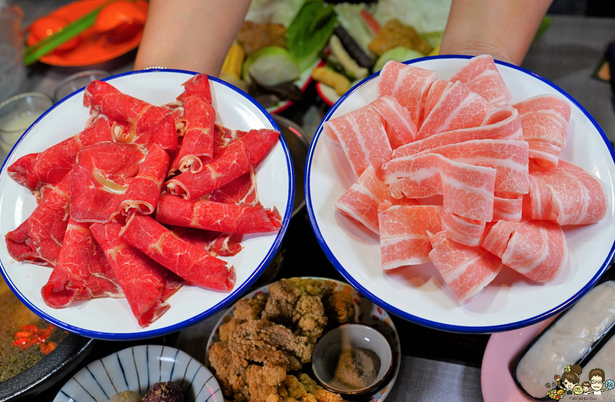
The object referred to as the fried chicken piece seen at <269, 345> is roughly 2.6 inches long.
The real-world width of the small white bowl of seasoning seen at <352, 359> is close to 2.7 inches.
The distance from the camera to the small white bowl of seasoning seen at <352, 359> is 16.1 inches.
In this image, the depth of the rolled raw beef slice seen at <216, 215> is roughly 14.8 inches.
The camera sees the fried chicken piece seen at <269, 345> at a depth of 15.6 inches.
